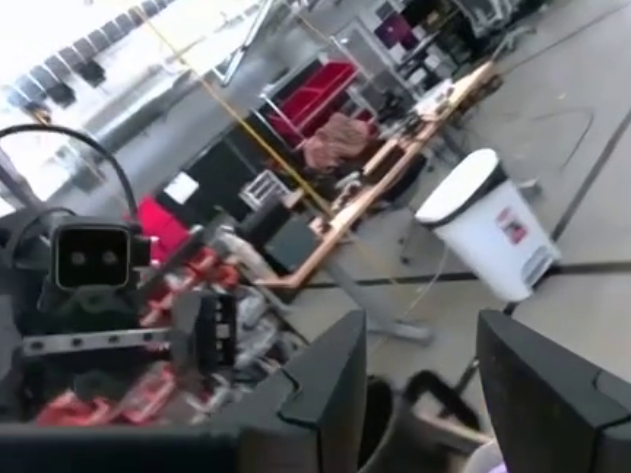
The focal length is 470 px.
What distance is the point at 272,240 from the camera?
224.6 centimetres

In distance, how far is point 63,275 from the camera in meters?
0.329

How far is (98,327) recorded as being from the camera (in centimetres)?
32.0

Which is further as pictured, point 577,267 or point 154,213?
point 154,213

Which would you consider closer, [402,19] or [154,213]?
[154,213]

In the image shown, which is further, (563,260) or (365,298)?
(365,298)

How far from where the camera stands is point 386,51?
456.9 cm

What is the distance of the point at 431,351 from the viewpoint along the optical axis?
2.297 m

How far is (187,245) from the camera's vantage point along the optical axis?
84.97 inches

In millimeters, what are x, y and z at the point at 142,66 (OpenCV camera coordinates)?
(-1494, -1490, 4365)

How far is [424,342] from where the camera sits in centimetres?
241.5

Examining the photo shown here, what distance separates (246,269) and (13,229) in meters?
2.033

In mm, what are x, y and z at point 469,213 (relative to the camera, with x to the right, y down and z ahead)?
(635, -94, 1876)

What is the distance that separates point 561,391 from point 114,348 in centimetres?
30.3

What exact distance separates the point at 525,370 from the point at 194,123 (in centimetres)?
466.6

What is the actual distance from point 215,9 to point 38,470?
4967 mm

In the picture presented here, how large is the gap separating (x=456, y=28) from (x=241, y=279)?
12.514 ft

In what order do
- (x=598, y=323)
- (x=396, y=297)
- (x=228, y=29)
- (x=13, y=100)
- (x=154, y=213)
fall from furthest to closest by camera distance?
(x=228, y=29) → (x=13, y=100) → (x=396, y=297) → (x=154, y=213) → (x=598, y=323)

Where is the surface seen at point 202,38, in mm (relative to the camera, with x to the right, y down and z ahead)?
(-1005, -1793, 4454)

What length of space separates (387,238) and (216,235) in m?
1.861

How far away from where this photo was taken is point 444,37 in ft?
15.350

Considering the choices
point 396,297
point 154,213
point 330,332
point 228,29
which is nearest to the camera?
point 330,332

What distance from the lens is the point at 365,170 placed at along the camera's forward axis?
2.690 meters
